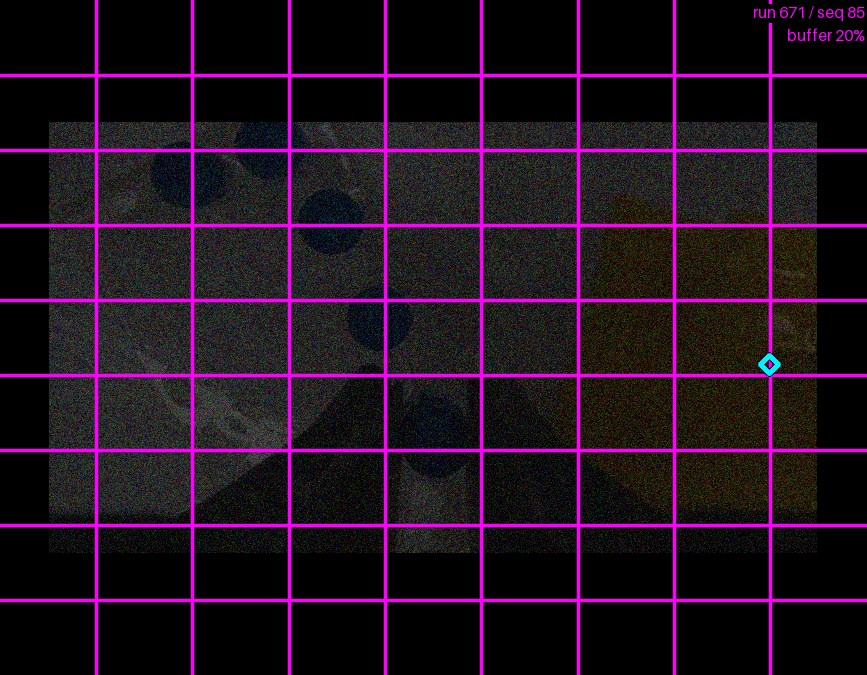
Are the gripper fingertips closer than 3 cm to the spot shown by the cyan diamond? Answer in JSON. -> {"estimate": false}
